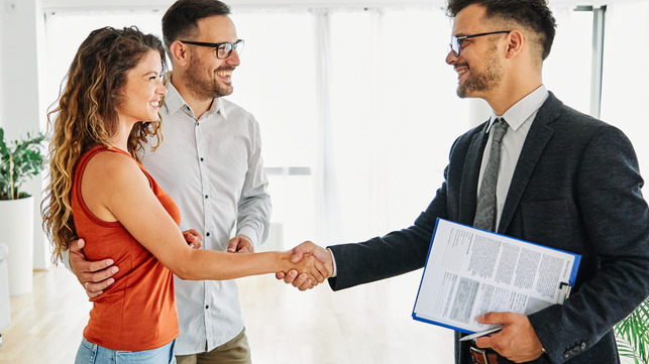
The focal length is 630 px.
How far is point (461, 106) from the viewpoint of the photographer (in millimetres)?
6202

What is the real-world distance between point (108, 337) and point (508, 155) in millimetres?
1076

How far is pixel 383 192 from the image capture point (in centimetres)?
618

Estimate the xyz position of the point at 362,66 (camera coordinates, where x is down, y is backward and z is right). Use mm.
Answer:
(-1117, -6076, 369)

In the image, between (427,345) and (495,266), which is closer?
(495,266)

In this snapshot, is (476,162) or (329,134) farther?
(329,134)

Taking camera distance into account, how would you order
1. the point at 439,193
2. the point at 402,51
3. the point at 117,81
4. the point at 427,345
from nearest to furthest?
the point at 117,81 → the point at 439,193 → the point at 427,345 → the point at 402,51

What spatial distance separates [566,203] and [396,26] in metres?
4.89

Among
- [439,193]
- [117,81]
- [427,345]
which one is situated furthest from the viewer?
[427,345]

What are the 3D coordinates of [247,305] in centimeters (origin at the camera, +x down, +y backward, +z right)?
(95, -487, -59)

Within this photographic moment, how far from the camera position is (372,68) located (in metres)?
6.04

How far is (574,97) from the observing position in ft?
20.4

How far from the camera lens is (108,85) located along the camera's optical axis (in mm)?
1608

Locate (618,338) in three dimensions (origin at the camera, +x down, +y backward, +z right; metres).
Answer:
(0.70, -2.85, 1.32)

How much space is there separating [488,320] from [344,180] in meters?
4.83

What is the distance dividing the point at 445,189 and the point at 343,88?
4.34m

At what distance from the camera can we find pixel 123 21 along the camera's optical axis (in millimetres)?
5971

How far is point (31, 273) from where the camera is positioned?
5166 mm

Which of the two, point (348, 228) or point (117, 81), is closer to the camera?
point (117, 81)

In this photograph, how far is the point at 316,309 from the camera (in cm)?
475

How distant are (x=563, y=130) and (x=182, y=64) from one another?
1234 millimetres

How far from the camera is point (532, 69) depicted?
1609 mm

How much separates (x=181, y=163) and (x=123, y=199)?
0.55 m
